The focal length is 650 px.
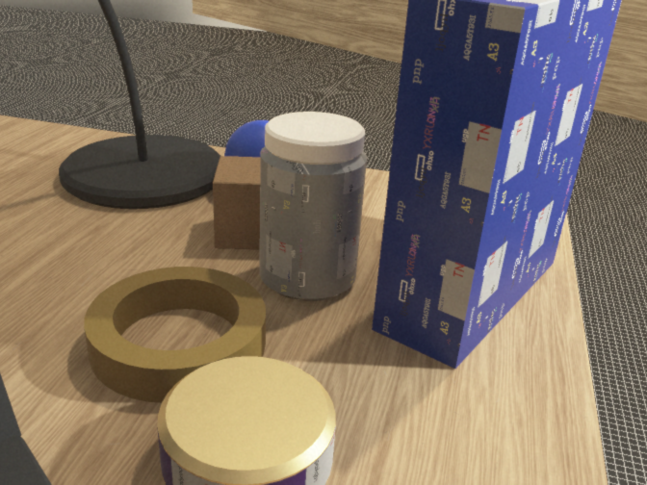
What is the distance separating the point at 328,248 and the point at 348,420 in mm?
121

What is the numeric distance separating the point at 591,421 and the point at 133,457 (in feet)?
0.82

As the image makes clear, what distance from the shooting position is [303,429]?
0.30 metres

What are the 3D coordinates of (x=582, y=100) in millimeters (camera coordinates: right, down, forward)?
(171, -94, 432)

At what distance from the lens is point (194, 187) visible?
0.58 m

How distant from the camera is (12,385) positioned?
36.2 cm

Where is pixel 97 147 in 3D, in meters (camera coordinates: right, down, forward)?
(-0.228, -0.096, 0.645)

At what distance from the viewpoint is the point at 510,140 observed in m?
0.34

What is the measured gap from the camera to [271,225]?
17.03 inches

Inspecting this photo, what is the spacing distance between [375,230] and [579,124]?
7.28 inches

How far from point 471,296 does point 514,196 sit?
0.06m

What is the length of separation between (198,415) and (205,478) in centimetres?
3.4

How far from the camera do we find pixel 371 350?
0.41 metres

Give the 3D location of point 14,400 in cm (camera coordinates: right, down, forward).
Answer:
(-17.0, 8.7, 35.1)

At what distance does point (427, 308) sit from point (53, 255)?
289mm

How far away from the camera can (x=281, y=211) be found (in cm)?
42.1

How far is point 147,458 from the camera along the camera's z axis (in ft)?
1.05

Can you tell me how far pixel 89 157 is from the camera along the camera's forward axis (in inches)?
24.48
